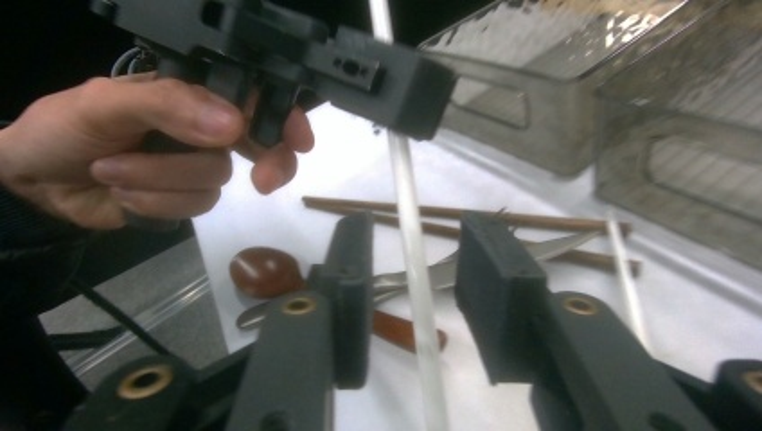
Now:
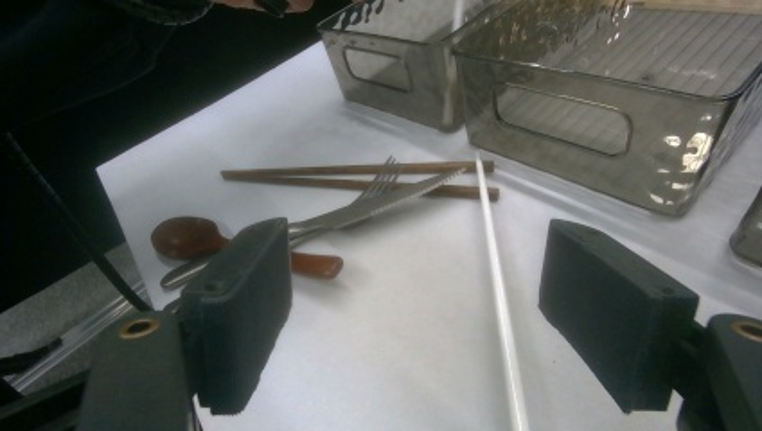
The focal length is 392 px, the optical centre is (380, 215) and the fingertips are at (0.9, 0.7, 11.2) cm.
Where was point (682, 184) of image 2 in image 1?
out of view
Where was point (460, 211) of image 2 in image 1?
[590, 285]
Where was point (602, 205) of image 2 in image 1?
out of view
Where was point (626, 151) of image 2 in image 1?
out of view
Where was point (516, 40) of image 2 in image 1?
[665, 77]
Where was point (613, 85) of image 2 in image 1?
out of view
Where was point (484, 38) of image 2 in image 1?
[627, 76]
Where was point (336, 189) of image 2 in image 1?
[432, 235]
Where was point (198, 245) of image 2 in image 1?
[277, 282]
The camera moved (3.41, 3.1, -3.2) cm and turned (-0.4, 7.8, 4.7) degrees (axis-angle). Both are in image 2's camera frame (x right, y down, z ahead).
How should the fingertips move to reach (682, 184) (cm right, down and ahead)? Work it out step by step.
Same point in image 1: out of view, so can't triangulate
Estimated depth ≈ 19.8 cm
Right of the camera = (x - centre x) · depth / focal length = (682 - 380) · 19.8 / 392 = 15.3 cm
Down from the camera = (y - centre y) · depth / focal length = (184 - 215) · 19.8 / 392 = -1.6 cm
From the fingertips = (right, down, depth) - fingertips = (15.3, -1.6, 19.8) - (0.9, 0.7, 11.2) = (14.4, -2.3, 8.6) cm
Is that point where the fingertips would close? no
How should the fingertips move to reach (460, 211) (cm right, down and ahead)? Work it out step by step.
Same point in image 1: (590, 285)
Lens distortion: small
With the camera's turn undone = (590, 285) rotated by (0.4, -7.8, -4.7) degrees = (530, 264)
Parallax in x = 530 - 460 = 70 px
Pixels from centre = 530 - 380 = 150 px
Depth = (focal length · move right - pixels from centre · move ahead) / parallax = (392 · 3.41 - 150 · (-3.2)) / 70 = (1336.72 - (-480)) / 70 = 1816.72 / 70 = 26.0 cm
Right of the camera = (x - centre x) · depth / focal length = (460 - 380) · 26.0 / 392 = 5.3 cm
Down from the camera = (y - centre y) · depth / focal length = (211 - 215) · 26.0 / 392 = -0.3 cm
From the fingertips = (right, down, depth) - fingertips = (5.3, -0.3, 26.0) - (0.9, 0.7, 11.2) = (4.4, -1.0, 14.8) cm
Is that point where the fingertips would close? no
